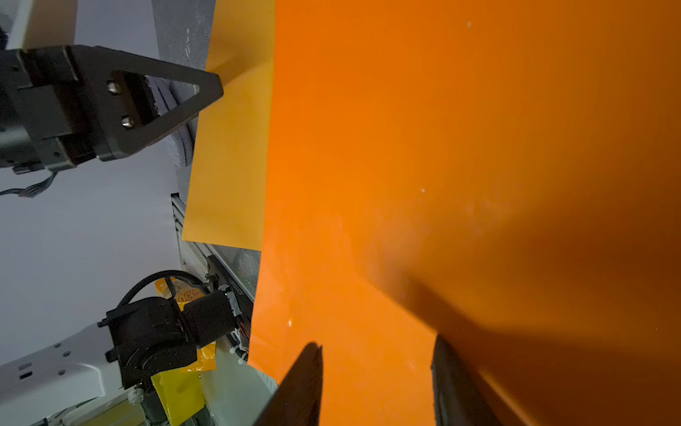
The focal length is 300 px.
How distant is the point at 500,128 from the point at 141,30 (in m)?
0.645

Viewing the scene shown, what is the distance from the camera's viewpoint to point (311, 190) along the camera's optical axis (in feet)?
0.400

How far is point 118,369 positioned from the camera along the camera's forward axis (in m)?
0.386

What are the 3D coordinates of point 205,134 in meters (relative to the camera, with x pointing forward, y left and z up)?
(0.248, 0.103, 0.059)

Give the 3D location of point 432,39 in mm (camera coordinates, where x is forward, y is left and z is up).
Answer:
(65, -22, 38)

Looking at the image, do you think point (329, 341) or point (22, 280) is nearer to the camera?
point (329, 341)

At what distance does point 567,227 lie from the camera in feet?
0.184

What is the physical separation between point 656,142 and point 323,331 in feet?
0.423

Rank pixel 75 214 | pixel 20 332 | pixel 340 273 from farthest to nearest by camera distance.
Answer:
1. pixel 20 332
2. pixel 75 214
3. pixel 340 273

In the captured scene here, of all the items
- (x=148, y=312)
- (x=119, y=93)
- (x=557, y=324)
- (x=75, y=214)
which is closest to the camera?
(x=557, y=324)

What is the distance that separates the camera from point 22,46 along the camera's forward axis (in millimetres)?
190

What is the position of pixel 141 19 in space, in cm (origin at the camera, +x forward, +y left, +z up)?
(51.6, 32.2, 29.9)

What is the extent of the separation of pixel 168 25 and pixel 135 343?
16.05 inches

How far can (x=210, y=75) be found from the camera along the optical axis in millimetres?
223

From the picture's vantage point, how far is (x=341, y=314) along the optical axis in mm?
128

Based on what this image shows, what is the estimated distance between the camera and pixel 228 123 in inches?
9.10

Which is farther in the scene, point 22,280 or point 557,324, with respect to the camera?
point 22,280

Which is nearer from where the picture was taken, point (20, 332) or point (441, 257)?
point (441, 257)

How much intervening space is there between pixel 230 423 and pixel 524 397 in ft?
2.639

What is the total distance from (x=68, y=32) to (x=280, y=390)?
0.260m

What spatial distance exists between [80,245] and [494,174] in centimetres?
77.0

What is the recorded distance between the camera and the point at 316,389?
89mm

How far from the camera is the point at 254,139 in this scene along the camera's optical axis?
217 mm
